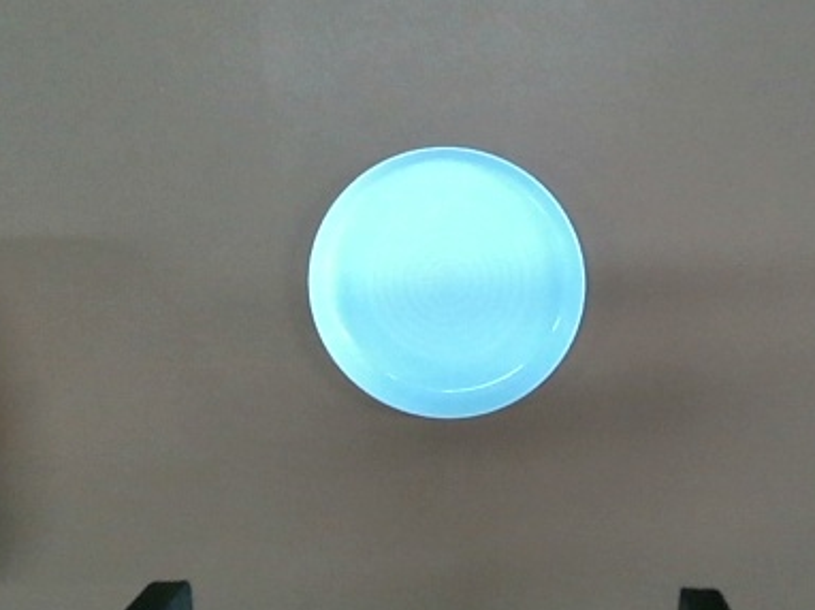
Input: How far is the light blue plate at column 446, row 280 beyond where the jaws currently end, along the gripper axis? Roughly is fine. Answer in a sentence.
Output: The light blue plate at column 446, row 280 is 41cm ahead.
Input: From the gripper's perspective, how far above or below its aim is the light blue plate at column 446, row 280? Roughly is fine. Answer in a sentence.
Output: Jog 3cm up.
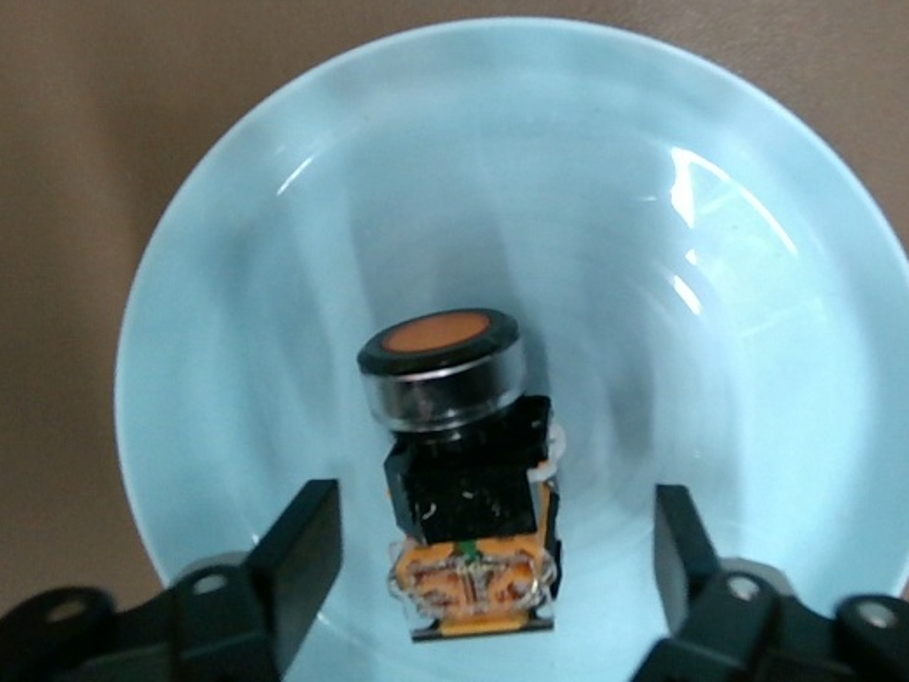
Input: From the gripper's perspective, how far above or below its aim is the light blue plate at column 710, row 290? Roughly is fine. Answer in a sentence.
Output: Jog 5cm up.
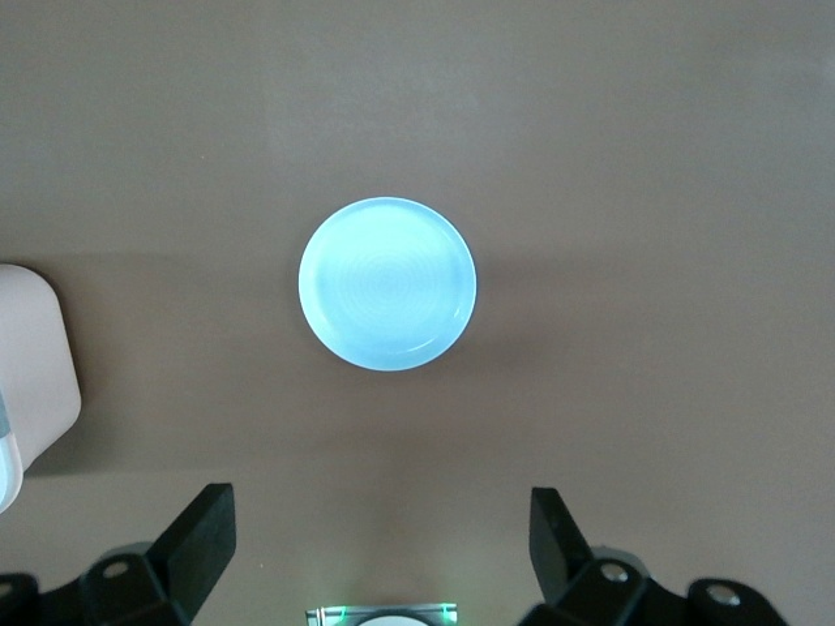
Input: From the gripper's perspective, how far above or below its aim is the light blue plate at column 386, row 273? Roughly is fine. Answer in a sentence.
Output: Jog 6cm up.
